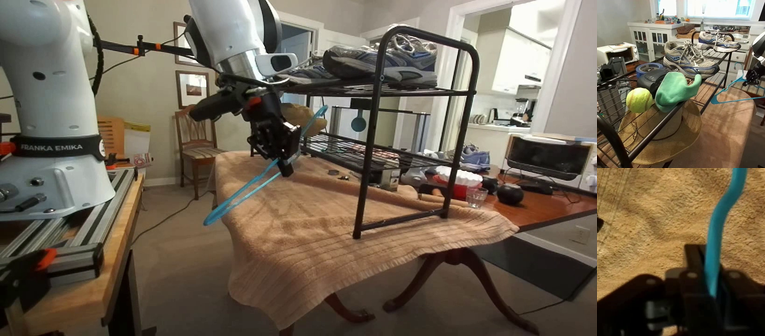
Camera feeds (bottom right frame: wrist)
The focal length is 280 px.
**the depth at the surface at (735, 264)?
Options: 0.500 m | 0.226 m | 0.336 m | 0.152 m**
0.336 m

**Can you tell how far the surface at (612, 202) is from the camera?
Options: 0.160 m | 0.085 m | 0.568 m | 0.302 m**
0.302 m

**The surface at (743, 224) is how far from the camera?
Options: 0.115 m | 0.185 m | 0.296 m**
0.296 m

**Is the surface at (637, 242) nearer to the camera than the surface at (718, 178), or the other way round?
Options: the surface at (637, 242) | the surface at (718, 178)**
the surface at (718, 178)

**I'd like the distance from the camera to the surface at (632, 232).
Options: 0.326 m | 0.599 m**
0.326 m

**i need the depth for the surface at (697, 251)
Options: 0.232 m | 0.336 m | 0.160 m**
0.160 m

